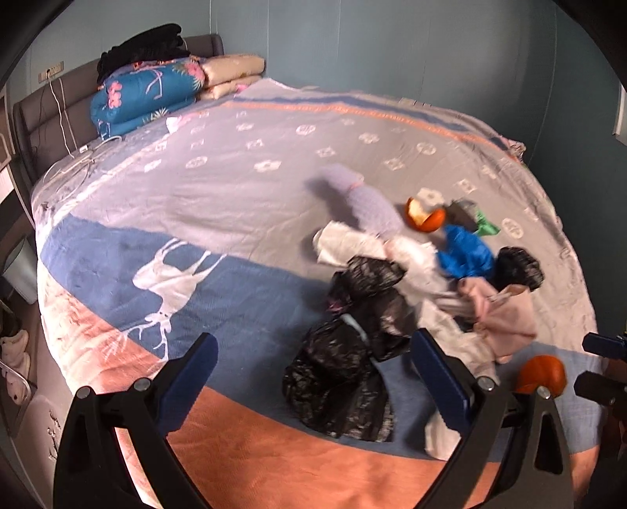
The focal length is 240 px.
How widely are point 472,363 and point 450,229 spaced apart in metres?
0.161

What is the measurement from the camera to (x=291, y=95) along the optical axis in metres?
0.746

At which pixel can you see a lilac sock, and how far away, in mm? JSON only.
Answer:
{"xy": [368, 199], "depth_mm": 258}

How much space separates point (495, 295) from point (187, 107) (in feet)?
5.228

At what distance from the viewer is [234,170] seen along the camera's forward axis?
0.386 metres

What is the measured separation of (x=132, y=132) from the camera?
0.799 meters

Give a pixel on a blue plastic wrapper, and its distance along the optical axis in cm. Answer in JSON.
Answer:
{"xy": [466, 250], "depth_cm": 21.8}

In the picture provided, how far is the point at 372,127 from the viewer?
20.62 inches

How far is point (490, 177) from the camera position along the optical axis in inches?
15.46

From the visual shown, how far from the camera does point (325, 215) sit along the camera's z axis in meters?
0.297

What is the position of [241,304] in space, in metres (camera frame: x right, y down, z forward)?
(-0.063, 0.033, 0.202)

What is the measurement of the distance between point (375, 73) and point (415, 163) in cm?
136.5

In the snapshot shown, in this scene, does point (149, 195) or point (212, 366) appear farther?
point (149, 195)

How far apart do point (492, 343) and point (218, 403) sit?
211 millimetres

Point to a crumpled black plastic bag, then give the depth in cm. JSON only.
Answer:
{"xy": [337, 379], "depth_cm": 13.9}

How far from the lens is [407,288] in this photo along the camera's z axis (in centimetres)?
21.5

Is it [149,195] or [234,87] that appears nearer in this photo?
[149,195]

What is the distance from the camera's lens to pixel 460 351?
0.150m

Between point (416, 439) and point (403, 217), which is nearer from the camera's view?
point (416, 439)

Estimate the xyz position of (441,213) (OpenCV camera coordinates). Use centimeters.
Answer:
(15.5, -6.4, 26.1)
